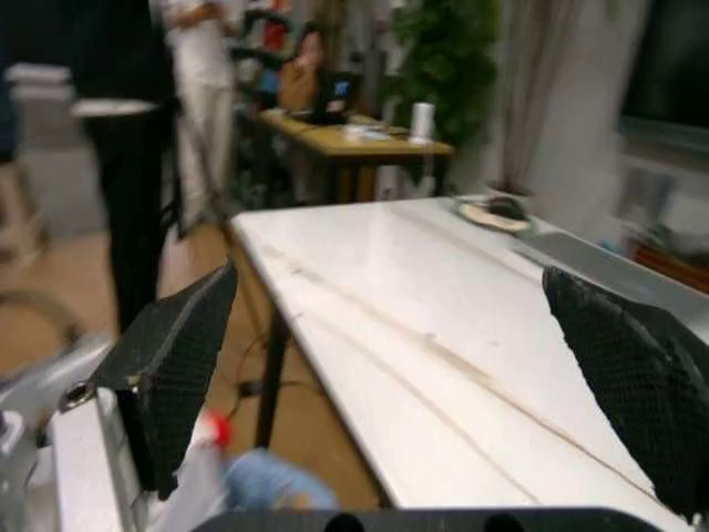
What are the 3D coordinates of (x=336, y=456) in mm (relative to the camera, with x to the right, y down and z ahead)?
(-61, 538, 1364)

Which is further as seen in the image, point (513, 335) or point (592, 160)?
point (592, 160)

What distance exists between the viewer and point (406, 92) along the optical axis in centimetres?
291.6

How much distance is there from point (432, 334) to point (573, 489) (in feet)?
0.719

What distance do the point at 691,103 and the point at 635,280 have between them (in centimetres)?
178.2

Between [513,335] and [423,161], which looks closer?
[513,335]

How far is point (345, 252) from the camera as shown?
70.9cm

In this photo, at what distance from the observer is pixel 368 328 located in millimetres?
508

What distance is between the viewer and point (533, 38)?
253.6cm

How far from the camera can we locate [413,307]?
1.847 ft

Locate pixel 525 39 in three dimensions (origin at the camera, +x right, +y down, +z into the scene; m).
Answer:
(1.259, -1.244, 2.581)

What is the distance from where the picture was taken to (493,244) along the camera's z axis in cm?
81.1

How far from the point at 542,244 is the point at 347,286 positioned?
469 millimetres

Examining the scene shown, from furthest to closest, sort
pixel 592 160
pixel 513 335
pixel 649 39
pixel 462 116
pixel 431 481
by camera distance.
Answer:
1. pixel 462 116
2. pixel 592 160
3. pixel 649 39
4. pixel 513 335
5. pixel 431 481

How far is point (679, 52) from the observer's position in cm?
184.6

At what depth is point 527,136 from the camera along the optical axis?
8.899 ft

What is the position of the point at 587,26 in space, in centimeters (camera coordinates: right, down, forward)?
(151.8, -116.9, 228.8)

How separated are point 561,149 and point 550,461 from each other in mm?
2623

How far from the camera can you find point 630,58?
2.090 meters

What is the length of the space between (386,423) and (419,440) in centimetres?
3.6

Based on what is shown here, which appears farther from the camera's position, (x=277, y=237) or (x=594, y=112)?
(x=594, y=112)

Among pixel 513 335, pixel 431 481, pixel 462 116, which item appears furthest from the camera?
pixel 462 116

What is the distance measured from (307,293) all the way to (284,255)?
4.90 inches
